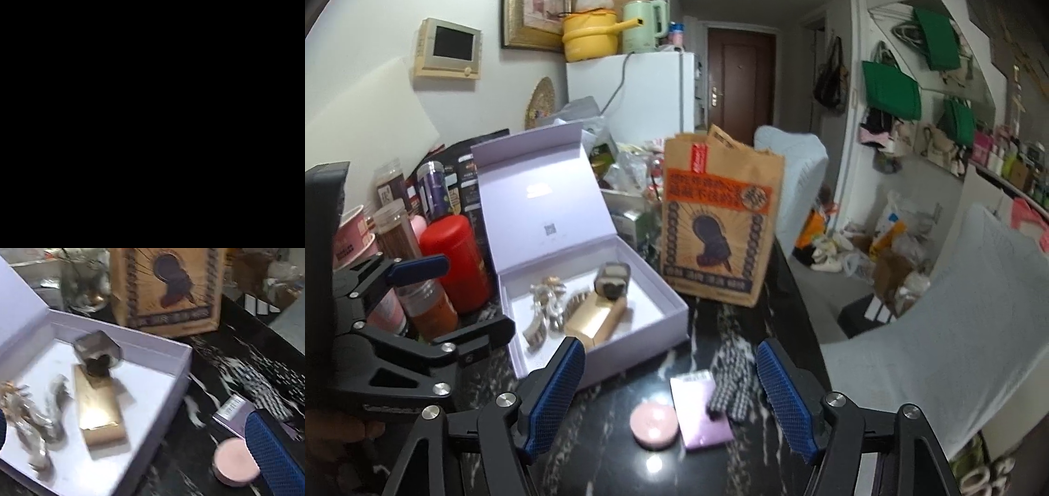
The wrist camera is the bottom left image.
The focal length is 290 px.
Q: The open lavender box seen at (148, 444) farther than pixel (304, 449) by?
A: roughly 7.7 inches
Q: Is the gold perfume bottle seen at (98, 406) more than 9 inches from where the picture was taken?
A: yes
Q: quick check: pixel (137, 414) or pixel (38, 281) closer to cam?
A: pixel (137, 414)
Q: Camera-to-pixel (130, 409) range?
A: roughly 13.8 inches
Q: Distance of pixel (209, 402) relative to the open lavender box seen at (148, 444)?
A: roughly 4.5 inches
Q: Pixel (38, 281) is how far from the gold perfume bottle seen at (98, 406)?
A: roughly 10.3 inches
Q: From the camera's point of view, is pixel (232, 429) or pixel (209, 402) farther away?
A: pixel (209, 402)
